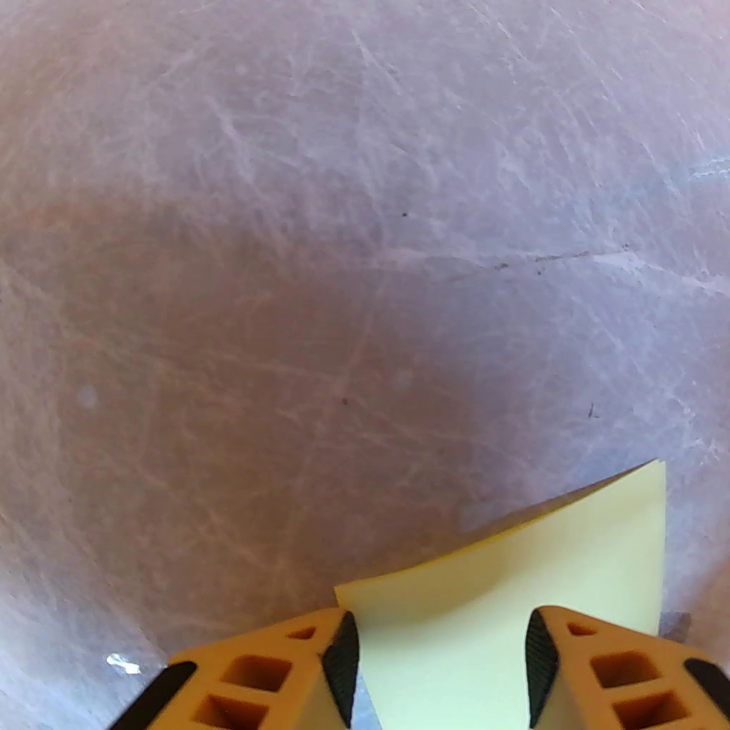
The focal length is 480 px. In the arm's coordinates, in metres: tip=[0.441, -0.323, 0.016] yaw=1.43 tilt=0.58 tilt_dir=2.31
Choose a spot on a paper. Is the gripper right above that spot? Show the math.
Paper: at (443, 627)
Spot straight below the gripper: (392, 594)
Offset right in the image ≈ 0.012 m
Offset up in the image ≈ -0.011 m
Image right, in the arm's axes = (cos(yaw), sin(yaw)) = (cos(1.43), sin(1.43)) = (0.140, 0.990)
Image up, in the arm's axes = (-sin(yaw), cos(yaw)) = (-0.990, 0.140)
Move = offset right × image right + offset up × image up = 0.012 × (0.140, 0.990) + (-0.011) × (-0.990, 0.140) = (0.013, 0.010) m
Goal = tip + move = (0.441, -0.323) + (0.013, 0.010) = (0.454, -0.313) m
Length of the move = √(0.013² + 0.010²) = 0.016 m
Lined up (within 0.02 m)? 0.016 < 0.02, so yes
